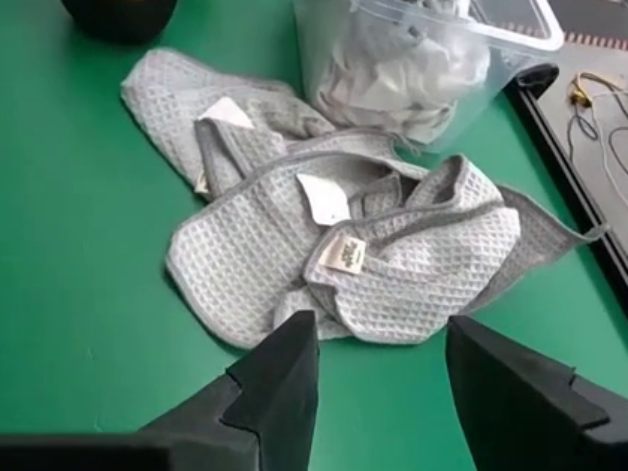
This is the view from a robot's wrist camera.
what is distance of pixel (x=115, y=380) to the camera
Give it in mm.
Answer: 292 mm
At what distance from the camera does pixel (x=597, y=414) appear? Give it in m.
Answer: 0.059 m
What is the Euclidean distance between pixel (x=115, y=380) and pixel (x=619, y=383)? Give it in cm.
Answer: 40.3 cm
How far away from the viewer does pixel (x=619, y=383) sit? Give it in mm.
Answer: 403 mm
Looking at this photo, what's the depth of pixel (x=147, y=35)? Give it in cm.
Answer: 43.2 cm
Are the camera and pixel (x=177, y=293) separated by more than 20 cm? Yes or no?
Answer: yes
